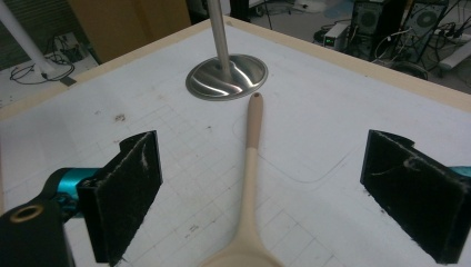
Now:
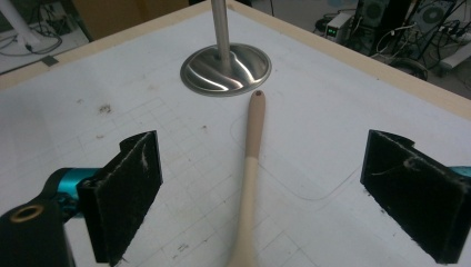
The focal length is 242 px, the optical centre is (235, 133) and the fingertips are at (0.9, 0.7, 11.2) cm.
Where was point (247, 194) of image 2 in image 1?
[248, 180]
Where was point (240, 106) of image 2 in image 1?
[240, 107]
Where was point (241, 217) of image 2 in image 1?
[244, 199]
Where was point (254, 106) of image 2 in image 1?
[253, 106]
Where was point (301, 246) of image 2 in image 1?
[299, 221]
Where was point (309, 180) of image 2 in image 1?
[305, 166]
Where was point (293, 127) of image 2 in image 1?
[290, 122]
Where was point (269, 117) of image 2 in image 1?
[267, 115]
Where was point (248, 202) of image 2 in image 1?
[249, 186]
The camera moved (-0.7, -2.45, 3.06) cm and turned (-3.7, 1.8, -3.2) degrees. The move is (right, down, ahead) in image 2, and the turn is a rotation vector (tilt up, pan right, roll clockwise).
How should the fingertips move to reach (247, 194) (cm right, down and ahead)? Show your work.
In image 1: (248, 180)
Lens distortion: small
Without the rotation = (248, 180) rotated by (3.7, -1.8, 3.2) degrees = (238, 164)
Disparity in y = 164 - 194 = -30 px
Pixels from centre = 164 - 133 = 31 px
Depth = (focal length * move down - pixels from centre * move ahead) / disparity = (242 * (-2.45) - 31 * 3.06) / (-30) = (-592.9 - 94.86) / (-30) = -687.76 / (-30) = 22.9 cm
Right of the camera = (x - centre x) * depth / focal length = (247 - 235) * 22.9 / 242 = 1.1 cm
Down from the camera = (y - centre y) * depth / focal length = (194 - 133) * 22.9 / 242 = 5.8 cm
From the fingertips = (right, down, depth) - fingertips = (1.1, 5.8, 22.9) - (0.9, 0.7, 11.2) = (0.2, 5.1, 11.7) cm
Between the fingers? no
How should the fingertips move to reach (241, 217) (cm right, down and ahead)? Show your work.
In image 1: (244, 199)
Lens distortion: small
Without the rotation = (244, 199) rotated by (3.7, -1.8, 3.2) degrees = (233, 183)
Disparity in y = 183 - 217 = -34 px
Pixels from centre = 183 - 133 = 50 px
Depth = (focal length * move down - pixels from centre * move ahead) / disparity = (242 * (-2.45) - 50 * 3.06) / (-34) = (-592.9 - 153) / (-34) = -745.9 / (-34) = 21.9 cm
Right of the camera = (x - centre x) * depth / focal length = (241 - 235) * 21.9 / 242 = 0.5 cm
Down from the camera = (y - centre y) * depth / focal length = (217 - 133) * 21.9 / 242 = 7.6 cm
From the fingertips = (right, down, depth) - fingertips = (0.5, 7.6, 21.9) - (0.9, 0.7, 11.2) = (-0.4, 6.9, 10.7) cm
Between the fingers? no
